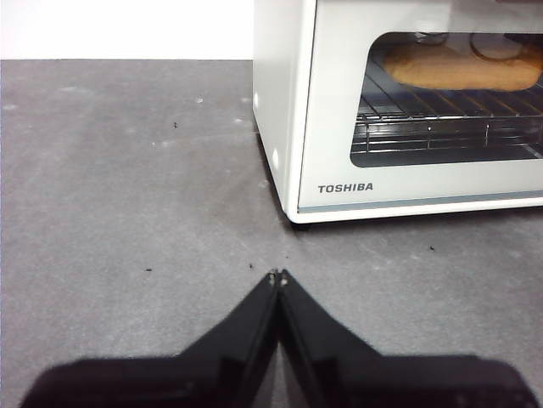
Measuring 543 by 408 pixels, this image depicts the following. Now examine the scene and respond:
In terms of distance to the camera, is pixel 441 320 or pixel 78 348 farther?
pixel 441 320

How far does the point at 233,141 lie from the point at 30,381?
294 mm

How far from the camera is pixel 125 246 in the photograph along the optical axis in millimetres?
290

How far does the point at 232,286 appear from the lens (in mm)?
264

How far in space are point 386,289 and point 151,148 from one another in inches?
11.11

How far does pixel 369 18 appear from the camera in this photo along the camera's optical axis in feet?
0.671

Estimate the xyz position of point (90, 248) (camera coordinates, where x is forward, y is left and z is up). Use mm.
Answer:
(286, 139, -33)

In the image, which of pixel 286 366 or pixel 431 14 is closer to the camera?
pixel 286 366

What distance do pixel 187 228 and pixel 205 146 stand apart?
139 mm

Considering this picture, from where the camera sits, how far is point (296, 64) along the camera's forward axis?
0.726 feet

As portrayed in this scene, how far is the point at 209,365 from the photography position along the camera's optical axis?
0.056 metres

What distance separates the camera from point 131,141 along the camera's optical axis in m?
0.424

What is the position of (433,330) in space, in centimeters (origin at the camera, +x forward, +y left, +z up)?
(24.2, -9.7, -7.8)

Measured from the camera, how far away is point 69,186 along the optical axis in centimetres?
35.0

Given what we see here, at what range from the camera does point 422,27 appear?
0.211 metres

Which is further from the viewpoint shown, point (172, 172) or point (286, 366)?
point (172, 172)

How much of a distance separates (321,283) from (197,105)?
33.5 centimetres
